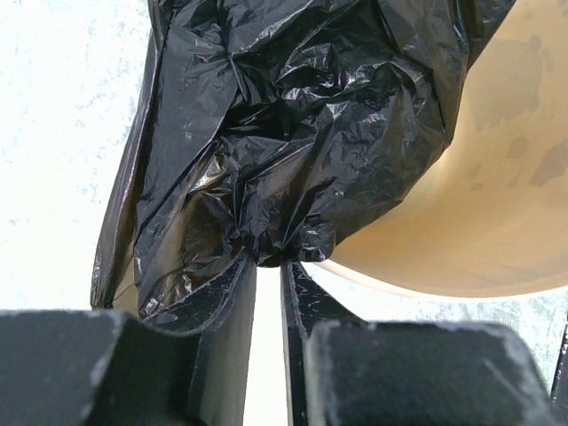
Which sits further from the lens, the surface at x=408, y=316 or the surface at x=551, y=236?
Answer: the surface at x=408, y=316
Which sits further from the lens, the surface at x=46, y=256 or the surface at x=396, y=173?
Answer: the surface at x=46, y=256
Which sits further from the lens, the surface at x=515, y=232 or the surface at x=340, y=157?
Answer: the surface at x=515, y=232
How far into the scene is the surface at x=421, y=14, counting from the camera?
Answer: approx. 12.6cm
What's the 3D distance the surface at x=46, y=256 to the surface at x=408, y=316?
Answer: approx. 40.1cm
